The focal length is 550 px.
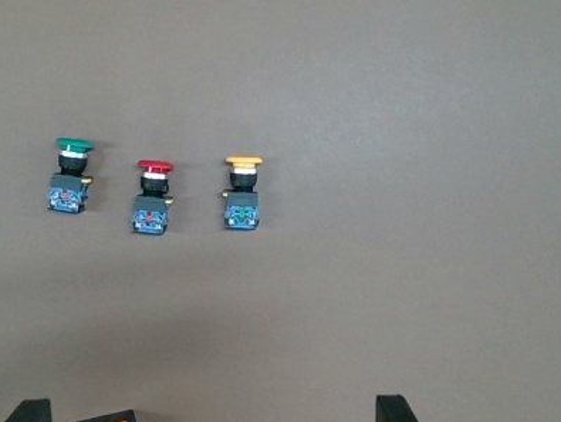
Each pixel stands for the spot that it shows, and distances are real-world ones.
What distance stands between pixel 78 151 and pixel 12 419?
47.7cm

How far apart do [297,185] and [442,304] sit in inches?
8.27

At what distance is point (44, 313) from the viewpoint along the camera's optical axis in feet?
1.983

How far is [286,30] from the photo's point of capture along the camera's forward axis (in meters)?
0.599

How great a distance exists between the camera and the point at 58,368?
608mm

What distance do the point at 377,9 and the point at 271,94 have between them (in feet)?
0.482

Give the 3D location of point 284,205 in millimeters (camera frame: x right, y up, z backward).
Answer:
(4, 6, -610)

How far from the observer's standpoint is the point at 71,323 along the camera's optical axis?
0.606 metres

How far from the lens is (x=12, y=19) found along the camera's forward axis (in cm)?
58.5

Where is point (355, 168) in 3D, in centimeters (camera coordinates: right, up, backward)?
(8.2, 4.7, -61.1)

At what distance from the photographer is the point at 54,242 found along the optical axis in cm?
60.1

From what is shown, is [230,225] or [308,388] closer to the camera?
[230,225]

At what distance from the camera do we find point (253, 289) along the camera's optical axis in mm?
614

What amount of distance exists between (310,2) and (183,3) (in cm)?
13.8

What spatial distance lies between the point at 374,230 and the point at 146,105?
11.27 inches

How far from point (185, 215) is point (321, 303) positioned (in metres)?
0.181

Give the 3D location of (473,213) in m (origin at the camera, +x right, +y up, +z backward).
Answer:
(0.213, -0.003, -0.620)

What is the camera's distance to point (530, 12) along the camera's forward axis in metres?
0.609

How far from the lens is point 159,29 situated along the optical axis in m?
0.592
